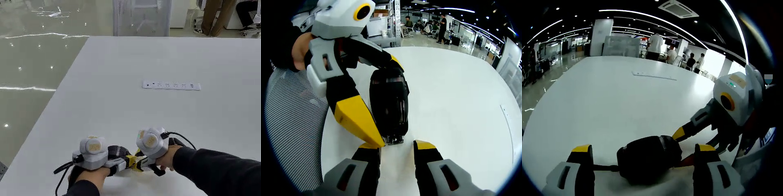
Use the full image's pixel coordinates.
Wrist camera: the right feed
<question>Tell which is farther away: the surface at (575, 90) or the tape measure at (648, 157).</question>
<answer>surface at (575, 90)</answer>
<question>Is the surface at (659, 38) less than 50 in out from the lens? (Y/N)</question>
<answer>N.</answer>
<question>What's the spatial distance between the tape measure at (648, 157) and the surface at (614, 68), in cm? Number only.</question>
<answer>48.9</answer>
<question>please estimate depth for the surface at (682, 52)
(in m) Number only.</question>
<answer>4.881</answer>
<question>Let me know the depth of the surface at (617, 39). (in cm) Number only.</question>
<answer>78.1</answer>
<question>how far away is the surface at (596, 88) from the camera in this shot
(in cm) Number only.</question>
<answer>26.0</answer>
